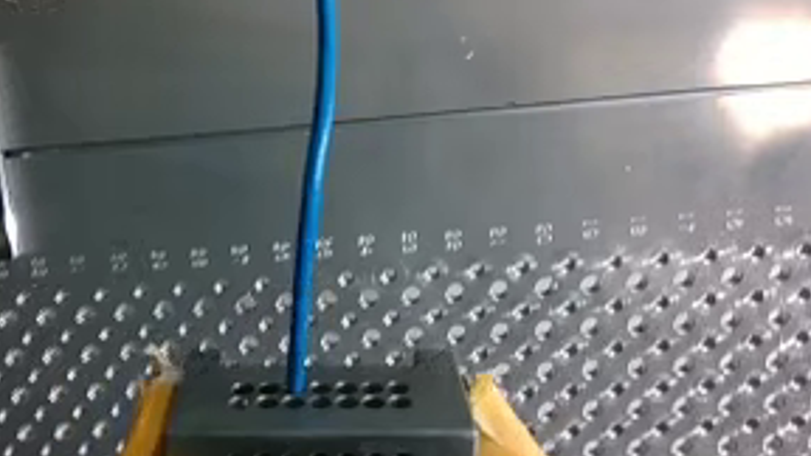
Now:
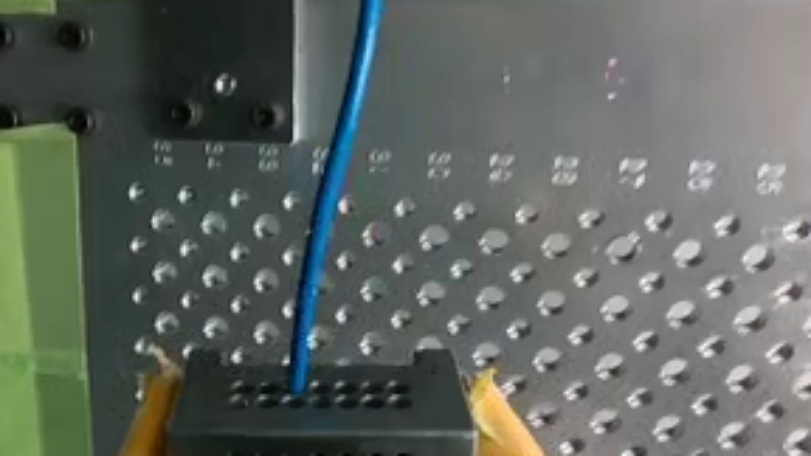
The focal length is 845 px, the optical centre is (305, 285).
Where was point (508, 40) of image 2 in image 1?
[146, 174]
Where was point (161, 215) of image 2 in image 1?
out of view
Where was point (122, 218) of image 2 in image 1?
out of view
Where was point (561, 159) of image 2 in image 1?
[196, 248]
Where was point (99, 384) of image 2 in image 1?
out of view
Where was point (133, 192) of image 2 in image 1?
out of view
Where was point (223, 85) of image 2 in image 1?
out of view
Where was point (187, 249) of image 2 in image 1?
out of view
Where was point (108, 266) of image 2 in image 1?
out of view
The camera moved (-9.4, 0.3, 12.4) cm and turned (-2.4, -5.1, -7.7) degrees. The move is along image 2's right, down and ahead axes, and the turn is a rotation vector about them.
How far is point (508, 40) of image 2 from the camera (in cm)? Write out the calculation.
Match in image 1: (146, 174)
Lens distortion: small
Without the rotation = (146, 174) rotated by (2.4, 5.1, 7.7) degrees = (240, 124)
Shift in x = 240 - 508 = -268 px
Pixels from centre = 240 - 305 = -65 px
Depth = (focal length * move right - pixels from centre * move ahead) / shift = (845 * (-9.4) - (-65) * 12.4) / (-268) = (-7943 - (-806)) / (-268) = -7137 / (-268) = 26.6 cm
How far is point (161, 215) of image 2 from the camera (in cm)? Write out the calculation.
Match in image 1: out of view, so can't triangulate
Depth ~ 31.4 cm
